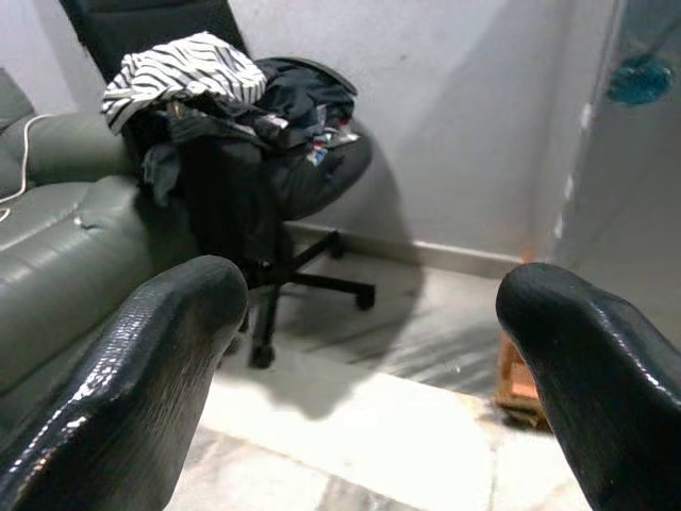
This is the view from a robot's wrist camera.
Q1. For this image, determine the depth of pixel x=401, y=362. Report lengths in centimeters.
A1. 108.1 centimeters.

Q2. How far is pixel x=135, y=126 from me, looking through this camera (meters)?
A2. 0.871 meters.

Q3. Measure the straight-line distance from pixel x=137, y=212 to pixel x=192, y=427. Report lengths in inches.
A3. 39.6 inches.

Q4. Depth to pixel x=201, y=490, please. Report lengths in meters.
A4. 0.854 meters.

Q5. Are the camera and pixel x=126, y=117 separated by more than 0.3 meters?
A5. Yes.

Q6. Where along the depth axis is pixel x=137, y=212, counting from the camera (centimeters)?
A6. 97.5 centimeters.

